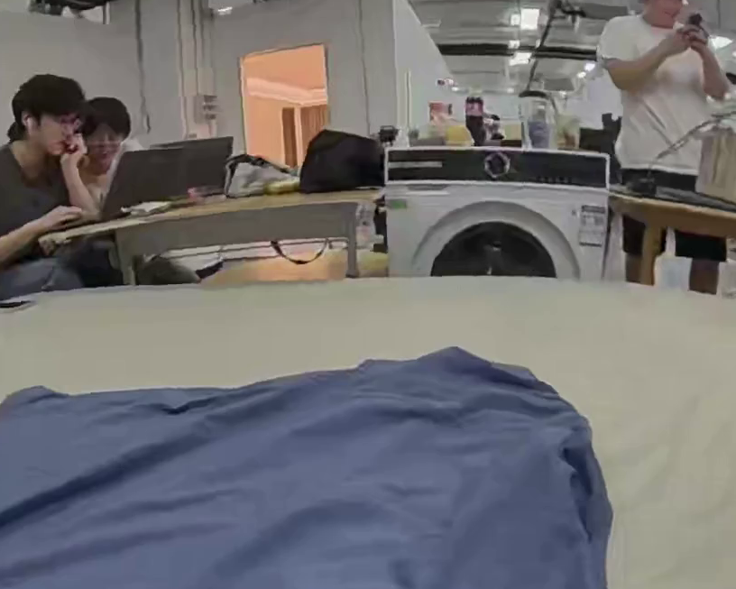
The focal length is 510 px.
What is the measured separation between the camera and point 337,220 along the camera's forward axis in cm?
136.5

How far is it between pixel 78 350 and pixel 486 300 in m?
0.685

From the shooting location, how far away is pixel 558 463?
0.330 meters

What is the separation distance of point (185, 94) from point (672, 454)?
649.9cm

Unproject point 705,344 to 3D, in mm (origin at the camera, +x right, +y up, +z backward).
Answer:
(496, -43, -655)

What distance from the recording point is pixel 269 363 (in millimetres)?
621

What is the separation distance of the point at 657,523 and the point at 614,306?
0.613m

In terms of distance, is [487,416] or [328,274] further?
[328,274]

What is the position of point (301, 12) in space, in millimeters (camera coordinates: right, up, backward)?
(-777, 3524, -5829)

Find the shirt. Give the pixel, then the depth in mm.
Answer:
[207,565], 275 mm

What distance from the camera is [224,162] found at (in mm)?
1736

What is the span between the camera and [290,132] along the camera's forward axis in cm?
635.6

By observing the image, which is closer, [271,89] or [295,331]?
[295,331]

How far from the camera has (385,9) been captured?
18.853ft

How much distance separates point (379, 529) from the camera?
0.300 meters

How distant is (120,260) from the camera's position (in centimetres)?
161.4

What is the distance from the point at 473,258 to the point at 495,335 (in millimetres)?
733

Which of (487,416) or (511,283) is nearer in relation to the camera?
(487,416)
